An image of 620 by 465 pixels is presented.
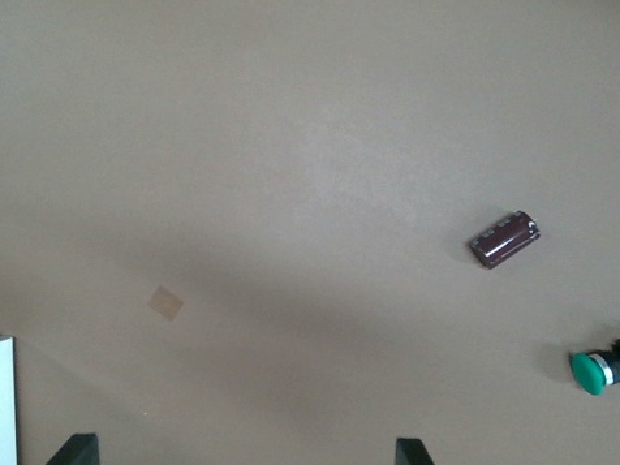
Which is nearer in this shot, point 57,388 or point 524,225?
point 524,225

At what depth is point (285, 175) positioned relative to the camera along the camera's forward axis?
474 mm

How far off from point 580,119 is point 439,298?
7.86 inches

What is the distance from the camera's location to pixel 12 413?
1.593 feet

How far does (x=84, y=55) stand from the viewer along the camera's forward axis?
48.1 centimetres

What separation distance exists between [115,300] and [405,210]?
293mm

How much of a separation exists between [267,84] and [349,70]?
76 millimetres

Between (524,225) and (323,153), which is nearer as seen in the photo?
(524,225)

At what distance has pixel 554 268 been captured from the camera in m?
0.464

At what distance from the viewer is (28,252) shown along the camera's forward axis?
0.489 meters

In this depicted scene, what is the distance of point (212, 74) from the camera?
475 mm

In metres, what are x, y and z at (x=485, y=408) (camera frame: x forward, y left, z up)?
(0.470, -0.164, -0.165)

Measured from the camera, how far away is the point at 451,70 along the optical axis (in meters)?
0.465

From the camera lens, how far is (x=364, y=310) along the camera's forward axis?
18.63 inches

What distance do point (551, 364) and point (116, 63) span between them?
0.495 meters

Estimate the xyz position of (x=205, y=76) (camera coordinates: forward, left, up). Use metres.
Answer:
(0.476, 0.098, 0.146)

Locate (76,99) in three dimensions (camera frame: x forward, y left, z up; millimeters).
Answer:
(483, 226, 128)

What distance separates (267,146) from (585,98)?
28.4cm

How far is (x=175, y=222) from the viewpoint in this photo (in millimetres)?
481

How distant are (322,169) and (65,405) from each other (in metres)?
0.351
